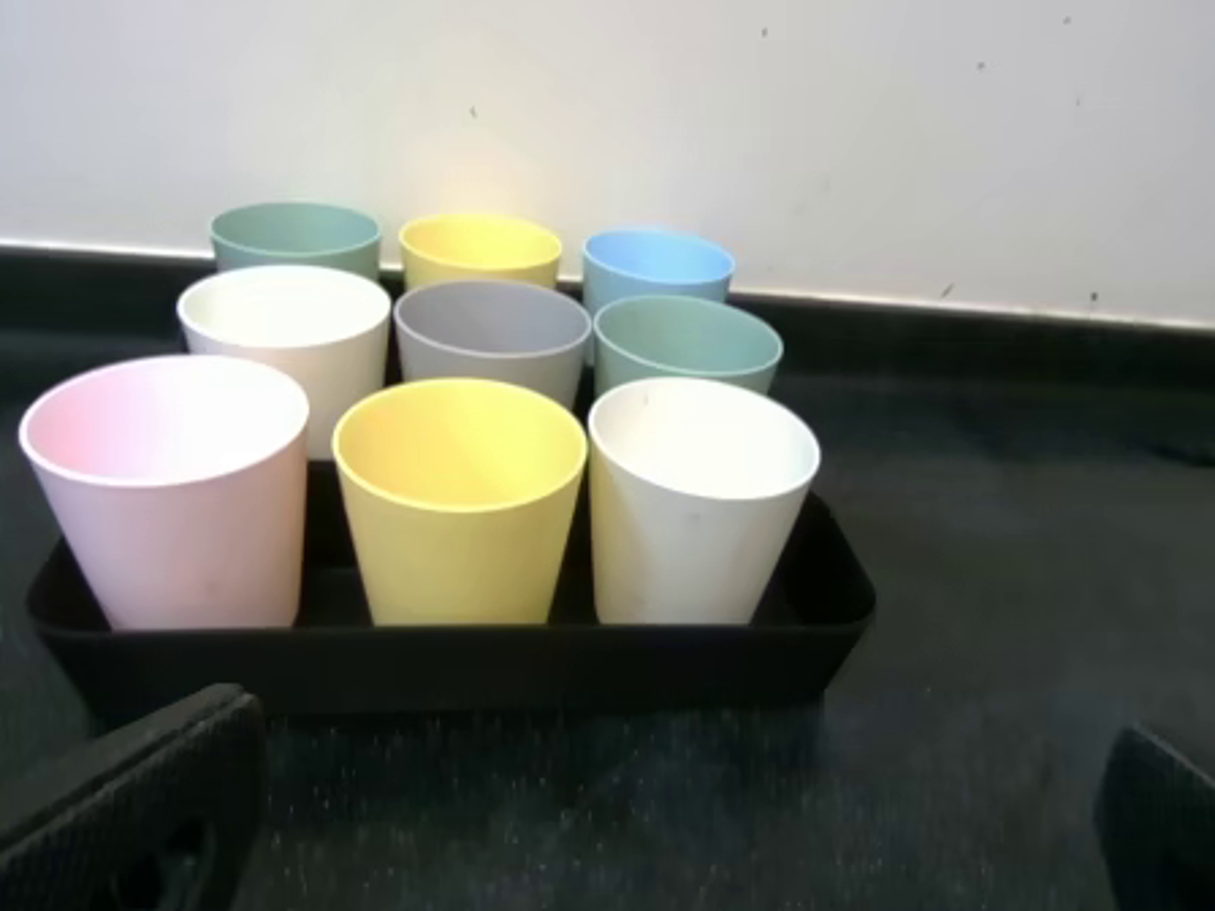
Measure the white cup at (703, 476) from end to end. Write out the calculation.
Actual size ≈ 8.5 cm
Opposite edges: (703, 380), (703, 622)
Size in the image = 622 - 380 = 242 px
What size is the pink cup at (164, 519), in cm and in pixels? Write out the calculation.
Actual size ≈ 8.3 cm
Opposite edges: (164, 356), (164, 627)
Size in the image = 627 - 356 = 271 px
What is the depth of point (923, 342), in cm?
53.4
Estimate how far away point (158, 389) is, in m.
0.27
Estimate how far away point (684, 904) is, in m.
0.24
